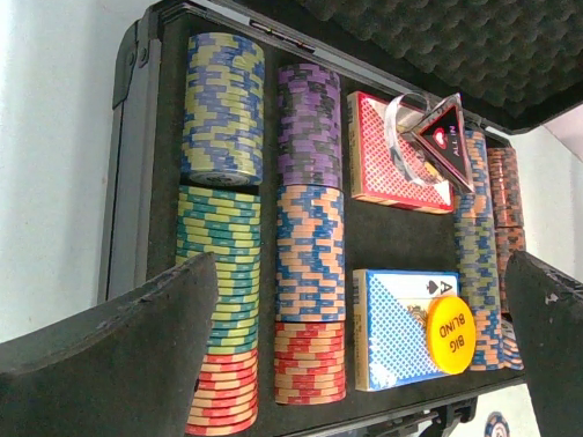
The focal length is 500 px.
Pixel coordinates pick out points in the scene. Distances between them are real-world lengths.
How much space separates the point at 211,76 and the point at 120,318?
153mm

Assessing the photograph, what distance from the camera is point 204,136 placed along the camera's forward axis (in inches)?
8.82

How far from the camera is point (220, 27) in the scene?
0.243 metres

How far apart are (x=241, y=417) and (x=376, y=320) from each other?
9.4cm

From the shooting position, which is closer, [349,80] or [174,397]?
[174,397]

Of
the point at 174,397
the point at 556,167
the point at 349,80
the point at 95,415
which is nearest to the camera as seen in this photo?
the point at 95,415

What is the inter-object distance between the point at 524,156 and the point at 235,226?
45.3cm

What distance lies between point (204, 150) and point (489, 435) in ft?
1.207

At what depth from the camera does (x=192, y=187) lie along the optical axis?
8.75 inches

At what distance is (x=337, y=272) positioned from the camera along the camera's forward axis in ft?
0.822

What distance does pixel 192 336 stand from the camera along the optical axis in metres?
0.132

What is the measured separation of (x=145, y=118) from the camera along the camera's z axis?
222 millimetres

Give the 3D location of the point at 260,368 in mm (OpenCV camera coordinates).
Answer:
(-13, 68, 233)

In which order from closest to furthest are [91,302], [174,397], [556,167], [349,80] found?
1. [174,397]
2. [91,302]
3. [349,80]
4. [556,167]

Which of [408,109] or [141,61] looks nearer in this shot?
[141,61]

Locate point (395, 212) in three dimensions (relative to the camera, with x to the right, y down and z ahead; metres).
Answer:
(0.066, -0.004, 0.308)

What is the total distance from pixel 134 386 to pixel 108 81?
202 millimetres

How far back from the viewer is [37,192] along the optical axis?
23.9cm

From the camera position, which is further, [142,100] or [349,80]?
[349,80]

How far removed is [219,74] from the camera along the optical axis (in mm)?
229

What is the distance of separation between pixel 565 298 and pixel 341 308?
159mm

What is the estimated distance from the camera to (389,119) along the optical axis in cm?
30.1

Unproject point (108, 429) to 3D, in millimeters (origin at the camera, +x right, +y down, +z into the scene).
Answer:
(-31, 37, 93)
